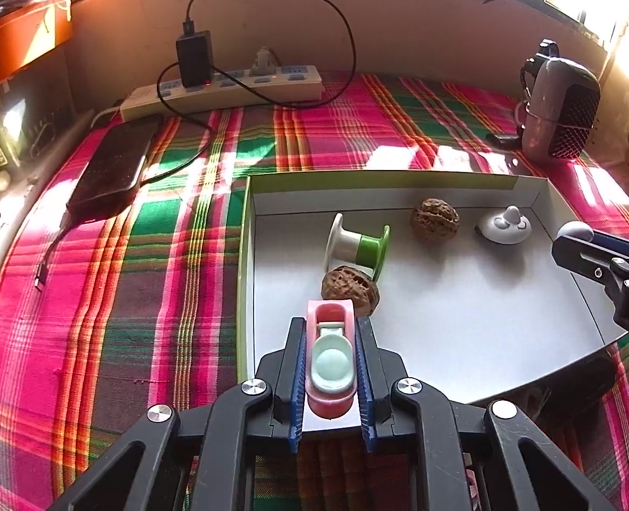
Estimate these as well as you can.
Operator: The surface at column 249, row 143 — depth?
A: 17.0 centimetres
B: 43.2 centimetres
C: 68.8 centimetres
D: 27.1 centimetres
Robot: D
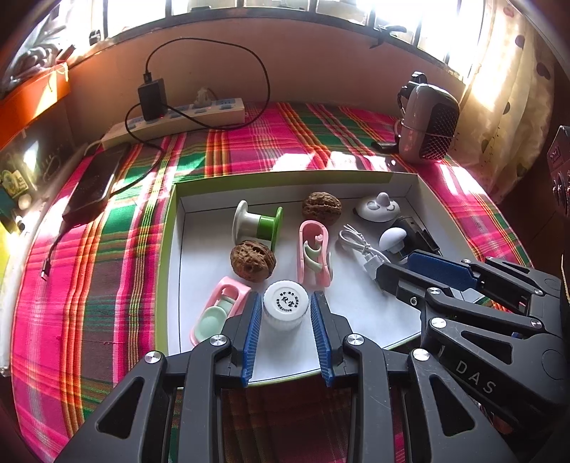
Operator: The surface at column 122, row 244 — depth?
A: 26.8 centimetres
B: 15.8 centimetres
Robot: B
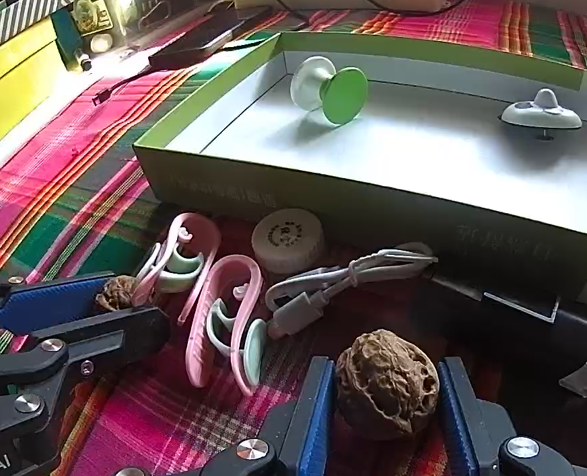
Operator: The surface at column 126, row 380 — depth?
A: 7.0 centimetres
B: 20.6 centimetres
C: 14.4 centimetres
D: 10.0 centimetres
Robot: C
